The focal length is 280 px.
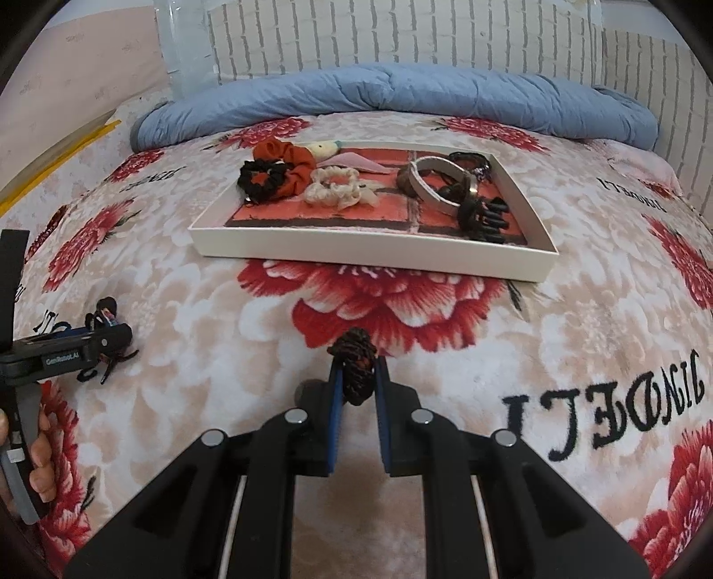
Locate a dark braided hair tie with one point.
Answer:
(355, 370)

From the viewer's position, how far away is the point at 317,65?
861 millimetres

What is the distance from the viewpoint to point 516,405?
13.7cm

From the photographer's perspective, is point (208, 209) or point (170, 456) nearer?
point (170, 456)

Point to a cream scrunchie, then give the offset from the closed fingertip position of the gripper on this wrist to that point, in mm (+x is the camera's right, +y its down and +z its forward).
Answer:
[334,189], offset (-23, -138, 129)

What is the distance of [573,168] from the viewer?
0.394 metres

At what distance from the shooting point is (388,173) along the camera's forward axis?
0.343 m

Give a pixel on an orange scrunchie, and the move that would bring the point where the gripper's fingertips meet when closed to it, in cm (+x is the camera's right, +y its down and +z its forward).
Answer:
(290, 165), offset (-8.4, -19.3, 17.8)

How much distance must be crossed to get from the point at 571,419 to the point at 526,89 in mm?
891

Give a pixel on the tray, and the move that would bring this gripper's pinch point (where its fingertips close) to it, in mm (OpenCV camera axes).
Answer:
(370, 254), offset (9, -66, 83)

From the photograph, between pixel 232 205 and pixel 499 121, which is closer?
pixel 232 205

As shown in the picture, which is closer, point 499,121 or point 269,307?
point 269,307

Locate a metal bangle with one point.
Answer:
[439, 183]

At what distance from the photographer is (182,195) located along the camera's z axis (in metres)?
0.366

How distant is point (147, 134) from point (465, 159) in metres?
1.119

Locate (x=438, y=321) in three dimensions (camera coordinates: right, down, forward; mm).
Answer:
(56, 20, 185)

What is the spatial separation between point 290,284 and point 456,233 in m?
0.160

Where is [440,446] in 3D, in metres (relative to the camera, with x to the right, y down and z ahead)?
(0.022, 0.041, 0.062)

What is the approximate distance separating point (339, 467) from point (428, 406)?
6.1 cm

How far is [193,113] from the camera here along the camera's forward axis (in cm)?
66.2

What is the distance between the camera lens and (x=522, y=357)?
0.160 m

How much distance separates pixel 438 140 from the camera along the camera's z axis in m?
0.443
